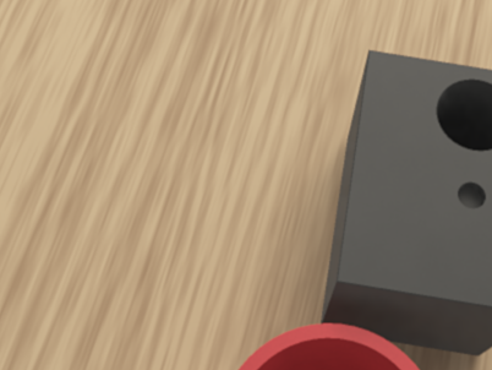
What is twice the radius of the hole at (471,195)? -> 0.4 inches
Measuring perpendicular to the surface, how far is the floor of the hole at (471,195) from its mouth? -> 0.2 inches
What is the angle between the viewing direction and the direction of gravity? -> 22 deg
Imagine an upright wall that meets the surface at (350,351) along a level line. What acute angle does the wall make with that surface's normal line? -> 82 deg
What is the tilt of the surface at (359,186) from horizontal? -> 0 deg
